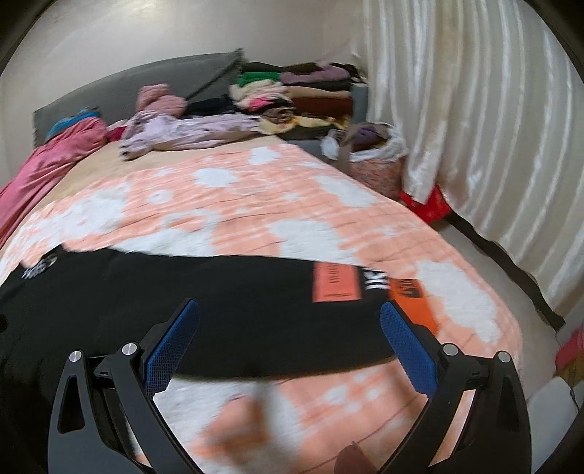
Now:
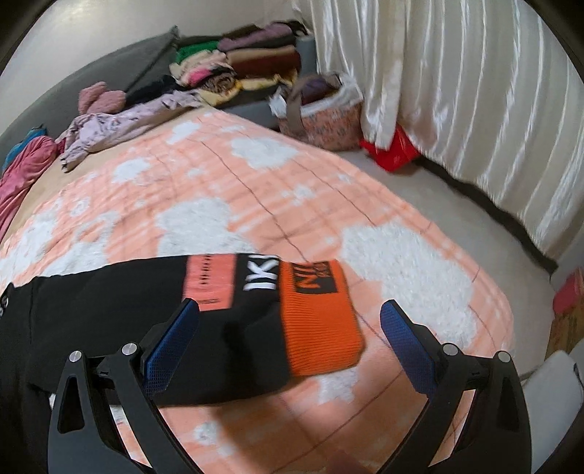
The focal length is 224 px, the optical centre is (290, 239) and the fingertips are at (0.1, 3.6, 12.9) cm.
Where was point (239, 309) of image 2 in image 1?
[366, 301]
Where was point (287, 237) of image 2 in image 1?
[382, 261]
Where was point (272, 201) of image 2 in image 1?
[369, 233]
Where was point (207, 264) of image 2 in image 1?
[333, 270]
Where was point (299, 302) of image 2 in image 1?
[401, 300]
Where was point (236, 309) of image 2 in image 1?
[362, 301]
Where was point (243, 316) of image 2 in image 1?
[363, 306]
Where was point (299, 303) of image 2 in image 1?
[401, 301]
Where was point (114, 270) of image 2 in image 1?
[233, 261]
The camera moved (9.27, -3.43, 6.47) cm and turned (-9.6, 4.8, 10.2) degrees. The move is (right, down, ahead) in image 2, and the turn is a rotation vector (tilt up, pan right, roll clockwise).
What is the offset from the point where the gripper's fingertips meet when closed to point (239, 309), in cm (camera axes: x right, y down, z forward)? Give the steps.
Same point in image 1: (366, 301)
Lens distortion: too large to triangulate
Depth by eye ≈ 13.9 cm
Right of the camera ≈ -3.3 cm
Down from the camera ≈ 4.5 cm
From the fingertips = (right, down, depth) - fingertips = (-3.3, 4.5, 13.9) - (0.1, 3.6, 12.9) = (-3.4, 0.9, 1.0) cm
Between the fingers? maybe
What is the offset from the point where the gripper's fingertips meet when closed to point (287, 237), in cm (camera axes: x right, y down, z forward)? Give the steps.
Same point in image 1: (382, 261)
Lens distortion: too large to triangulate
Depth by eye ≈ 19.8 cm
Right of the camera = (x - centre x) * depth / focal length = (287 - 290) * 19.8 / 224 = -0.3 cm
Down from the camera = (y - centre y) * depth / focal length = (237 - 239) * 19.8 / 224 = -0.2 cm
From the fingertips = (right, down, depth) - fingertips = (-0.3, -0.2, 19.8) - (0.1, 3.6, 12.9) = (-0.4, -3.8, 6.9) cm
Between the fingers? no
